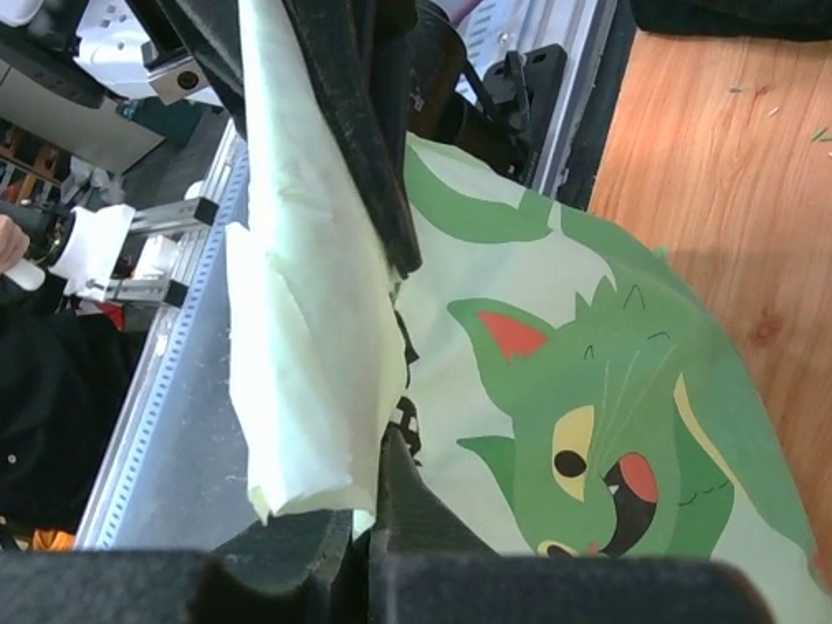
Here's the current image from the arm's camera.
**Left/right offset of the black cloth at (816,4) with respect to the end effector (inches)?**
From here, 7.5 in to the right.

**What is the depth gap between the gripper fingertips and the black cloth at (816,4), along the approach direction only (inches)?**
The black cloth at (816,4) is 8.8 in ahead.

